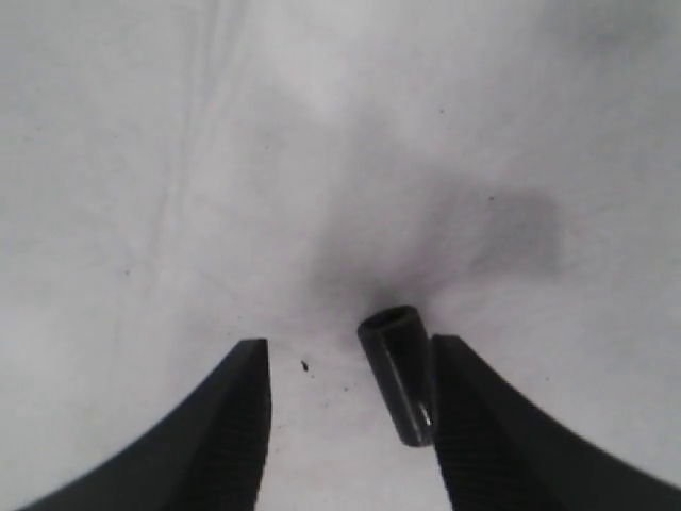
which is nearer, point (476, 440) or the standing sleeve near (396, 373)
point (476, 440)
what depth is the bench near (161, 160) at
~0.148 meters
Tell me the distance from the camera to point (253, 50).
~0.142 meters
Where along the depth axis is point (306, 258), counting from the camera?
~0.150 meters
What's the length of the vector from the standing sleeve near (396, 373) to point (101, 344)?
~0.087 meters
What's the distance between the bench near (161, 160) and point (253, 50)?
~0.040 meters
how far away is point (140, 400) from point (288, 86)
~0.102 meters
